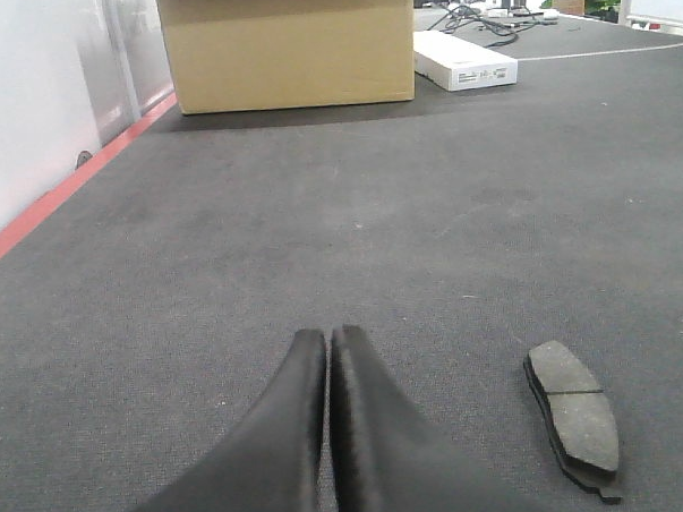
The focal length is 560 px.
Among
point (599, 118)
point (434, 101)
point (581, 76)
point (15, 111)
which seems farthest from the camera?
point (581, 76)

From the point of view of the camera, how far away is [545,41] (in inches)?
60.31

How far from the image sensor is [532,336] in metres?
0.403

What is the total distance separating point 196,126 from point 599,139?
0.666 meters

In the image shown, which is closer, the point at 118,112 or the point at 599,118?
the point at 599,118

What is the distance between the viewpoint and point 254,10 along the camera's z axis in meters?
0.979

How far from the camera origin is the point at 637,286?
0.450m

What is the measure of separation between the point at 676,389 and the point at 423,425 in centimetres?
33.0

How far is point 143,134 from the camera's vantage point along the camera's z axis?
39.02 inches

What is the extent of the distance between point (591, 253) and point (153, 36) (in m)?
1.123

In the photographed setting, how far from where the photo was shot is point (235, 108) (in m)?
1.064

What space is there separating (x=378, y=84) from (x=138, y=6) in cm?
57.5

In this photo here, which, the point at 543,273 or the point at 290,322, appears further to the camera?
the point at 543,273

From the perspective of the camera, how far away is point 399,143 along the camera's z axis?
0.827m

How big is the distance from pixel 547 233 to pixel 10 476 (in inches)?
18.24

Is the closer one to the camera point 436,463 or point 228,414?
point 436,463

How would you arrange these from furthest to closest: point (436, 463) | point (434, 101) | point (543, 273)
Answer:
1. point (434, 101)
2. point (543, 273)
3. point (436, 463)

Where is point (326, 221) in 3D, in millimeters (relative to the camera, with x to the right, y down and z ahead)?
(-16, -37, 599)

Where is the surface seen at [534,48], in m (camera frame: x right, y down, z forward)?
(0.503, -0.544, 1.459)

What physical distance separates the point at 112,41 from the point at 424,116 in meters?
0.609

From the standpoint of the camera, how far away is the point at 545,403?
0.338 m

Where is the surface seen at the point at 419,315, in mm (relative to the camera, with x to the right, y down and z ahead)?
(60, 46, 435)

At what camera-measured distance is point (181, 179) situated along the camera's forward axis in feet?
2.478
